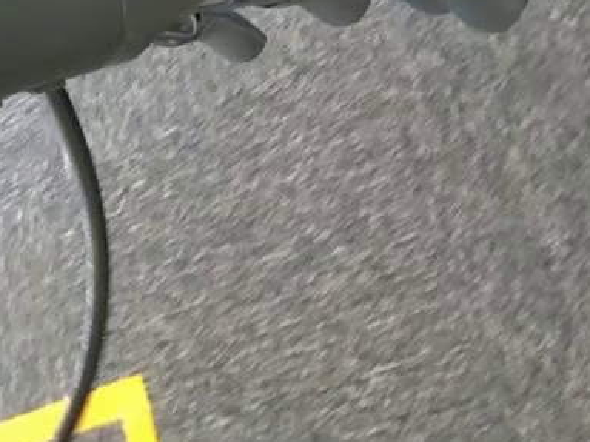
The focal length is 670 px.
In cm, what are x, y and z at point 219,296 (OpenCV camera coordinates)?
(-9.0, 8.9, 80.0)

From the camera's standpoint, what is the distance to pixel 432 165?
71.4 cm

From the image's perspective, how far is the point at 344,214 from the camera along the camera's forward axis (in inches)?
29.45

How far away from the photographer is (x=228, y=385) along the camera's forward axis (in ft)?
2.567

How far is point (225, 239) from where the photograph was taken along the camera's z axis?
804mm

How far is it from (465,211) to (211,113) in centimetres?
33.6

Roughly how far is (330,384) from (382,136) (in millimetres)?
280

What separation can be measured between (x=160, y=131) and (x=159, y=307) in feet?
0.731

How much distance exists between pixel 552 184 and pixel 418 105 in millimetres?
165

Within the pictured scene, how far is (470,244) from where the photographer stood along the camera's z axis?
691mm

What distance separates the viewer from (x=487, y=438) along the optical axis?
66.6cm

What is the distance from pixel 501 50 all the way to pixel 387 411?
40.4 cm

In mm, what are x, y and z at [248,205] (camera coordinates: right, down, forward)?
(-55, -19, 797)

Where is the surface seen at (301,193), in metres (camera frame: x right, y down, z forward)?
(0.008, -0.033, 0.772)

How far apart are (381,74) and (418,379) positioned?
337 millimetres

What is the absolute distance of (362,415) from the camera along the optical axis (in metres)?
0.717

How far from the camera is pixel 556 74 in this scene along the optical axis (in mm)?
673

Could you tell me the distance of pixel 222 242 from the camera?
80.5 cm
